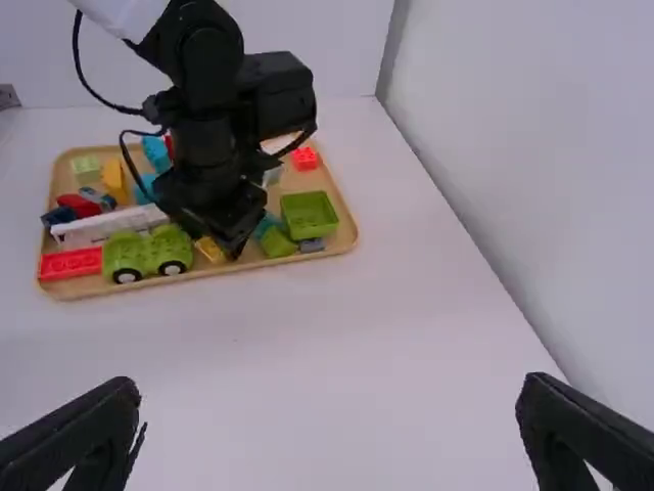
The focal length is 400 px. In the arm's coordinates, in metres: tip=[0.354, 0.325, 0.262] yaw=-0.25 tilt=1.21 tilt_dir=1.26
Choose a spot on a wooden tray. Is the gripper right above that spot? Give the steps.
Wooden tray: pixel (74, 288)
Spot straight below the gripper: below the image
Gap right in the image ≈ -0.246 m
Gap up in the image ≈ 0.230 m
Image right, in the arm's axes = (cos(yaw), sin(yaw)) = (cos(-0.25), sin(-0.25)) = (0.969, -0.247)
Image up, in the arm's axes = (-sin(yaw), cos(yaw)) = (0.247, 0.969)
Move = gap right × image right + gap up × image up = -0.246 × (0.969, -0.247) + 0.230 × (0.247, 0.969) = (-0.182, 0.284) m
New position = tip + move = (0.354, 0.325) + (-0.182, 0.284) = (0.172, 0.609) m
Distance to move = √((-0.182)² + 0.284²) = 0.337 m
Lined up (within 0.02 m)? 0.337 ≥ 0.02, so no
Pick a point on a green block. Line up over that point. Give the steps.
Green block: pixel (310, 215)
Spot straight below the gripper: below the image
Gap right in the image ≈ 0.010 m
Gap up in the image ≈ 0.341 m
Image right, in the arm's axes = (cos(yaw), sin(yaw)) = (cos(-0.25), sin(-0.25)) = (0.969, -0.247)
Image up, in the arm's axes = (-sin(yaw), cos(yaw)) = (0.247, 0.969)
Move = gap right × image right + gap up × image up = 0.010 × (0.969, -0.247) + 0.341 × (0.247, 0.969) = (0.094, 0.328) m
New position = tip + move = (0.354, 0.325) + (0.094, 0.328) = (0.448, 0.653) m
Distance to move = √(0.094² + 0.328²) = 0.341 m
Lined up already (within 0.02 m)? 0.341 ≥ 0.02, so no
